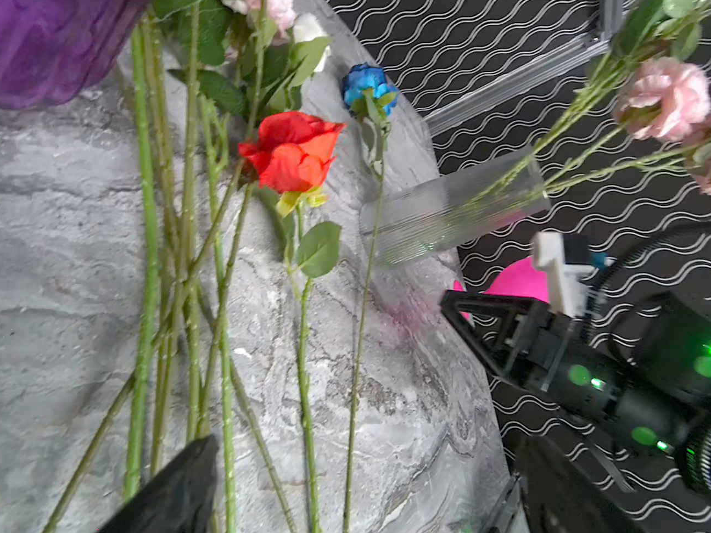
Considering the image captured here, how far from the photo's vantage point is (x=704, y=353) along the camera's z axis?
252 mm

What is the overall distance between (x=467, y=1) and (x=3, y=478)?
0.756 metres

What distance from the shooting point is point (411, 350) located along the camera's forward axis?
0.472 meters

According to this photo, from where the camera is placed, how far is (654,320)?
0.281m

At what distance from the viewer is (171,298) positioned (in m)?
0.205

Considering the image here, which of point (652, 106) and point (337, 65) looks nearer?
point (652, 106)

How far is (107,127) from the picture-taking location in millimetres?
214

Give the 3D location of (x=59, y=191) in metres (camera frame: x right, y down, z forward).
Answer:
(-0.145, -0.035, 0.186)

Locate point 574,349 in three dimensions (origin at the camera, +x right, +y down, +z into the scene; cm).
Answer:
(18.4, 6.4, 30.3)

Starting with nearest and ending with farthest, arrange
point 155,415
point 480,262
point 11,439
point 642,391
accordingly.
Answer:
point 11,439 < point 155,415 < point 642,391 < point 480,262

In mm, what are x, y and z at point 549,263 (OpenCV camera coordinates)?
(180, -4, 332)

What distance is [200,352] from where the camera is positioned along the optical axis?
22.7 cm

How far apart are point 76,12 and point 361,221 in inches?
12.89

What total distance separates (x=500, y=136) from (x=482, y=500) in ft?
2.200

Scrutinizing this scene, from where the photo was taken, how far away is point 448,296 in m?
0.331

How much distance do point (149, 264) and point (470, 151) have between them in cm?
80.6

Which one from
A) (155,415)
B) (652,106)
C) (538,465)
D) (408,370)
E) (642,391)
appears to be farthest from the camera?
(408,370)

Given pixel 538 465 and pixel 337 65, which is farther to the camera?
pixel 337 65

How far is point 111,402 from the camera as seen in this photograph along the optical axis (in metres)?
0.184

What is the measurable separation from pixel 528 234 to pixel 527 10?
1.289 ft

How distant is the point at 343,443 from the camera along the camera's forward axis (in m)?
0.318

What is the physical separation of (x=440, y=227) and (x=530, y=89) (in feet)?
1.898
